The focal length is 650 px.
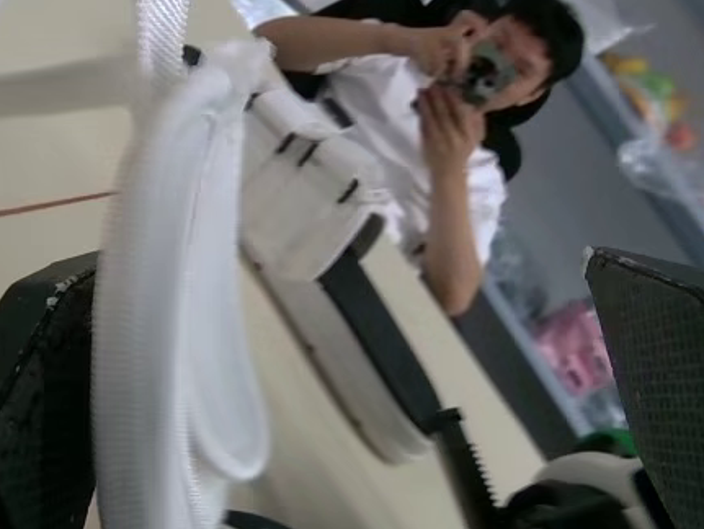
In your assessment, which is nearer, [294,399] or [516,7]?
[294,399]

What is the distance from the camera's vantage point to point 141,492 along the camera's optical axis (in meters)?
0.068

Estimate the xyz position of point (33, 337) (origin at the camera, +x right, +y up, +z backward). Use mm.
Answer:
(-32, -7, -62)

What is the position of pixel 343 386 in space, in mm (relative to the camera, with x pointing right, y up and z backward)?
(-5, -61, -332)

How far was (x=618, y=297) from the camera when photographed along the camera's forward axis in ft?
0.316

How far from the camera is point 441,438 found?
0.235m

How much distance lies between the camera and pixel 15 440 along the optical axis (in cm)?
5.9

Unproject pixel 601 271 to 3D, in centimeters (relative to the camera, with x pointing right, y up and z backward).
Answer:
(3.8, -0.1, -10.2)

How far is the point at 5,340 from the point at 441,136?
90.9 centimetres

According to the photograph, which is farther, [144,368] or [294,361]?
[294,361]

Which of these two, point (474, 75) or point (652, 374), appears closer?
point (652, 374)

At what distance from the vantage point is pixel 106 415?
0.220 ft

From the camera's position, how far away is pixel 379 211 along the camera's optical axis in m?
0.346

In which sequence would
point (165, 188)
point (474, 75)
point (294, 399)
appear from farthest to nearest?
point (474, 75), point (294, 399), point (165, 188)

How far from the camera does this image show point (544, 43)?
957 millimetres

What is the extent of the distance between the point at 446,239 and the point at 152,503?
901 mm

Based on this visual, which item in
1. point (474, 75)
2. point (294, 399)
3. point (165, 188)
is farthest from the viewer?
point (474, 75)

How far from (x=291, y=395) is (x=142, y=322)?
23.8 centimetres

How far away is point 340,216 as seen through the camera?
32.2cm

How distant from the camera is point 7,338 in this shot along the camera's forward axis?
62mm

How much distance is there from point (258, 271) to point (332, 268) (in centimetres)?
3.9

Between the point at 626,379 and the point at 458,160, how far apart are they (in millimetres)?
871

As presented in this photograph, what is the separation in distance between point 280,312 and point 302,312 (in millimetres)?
12
